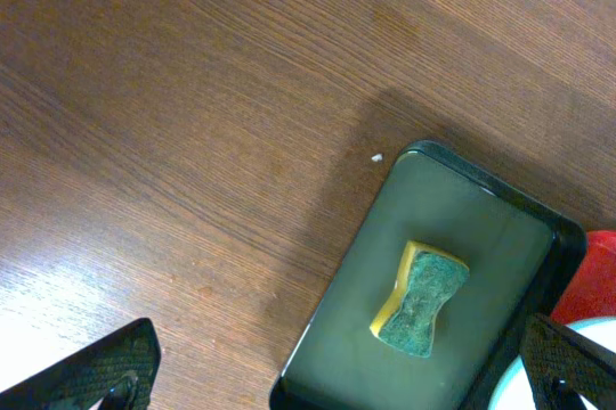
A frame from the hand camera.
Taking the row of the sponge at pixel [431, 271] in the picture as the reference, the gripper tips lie below it.
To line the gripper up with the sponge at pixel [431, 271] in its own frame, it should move 3.0 inches right and 4.8 inches down.
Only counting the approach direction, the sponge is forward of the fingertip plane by 7.6 inches.
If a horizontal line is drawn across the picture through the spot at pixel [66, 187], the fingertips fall below it.
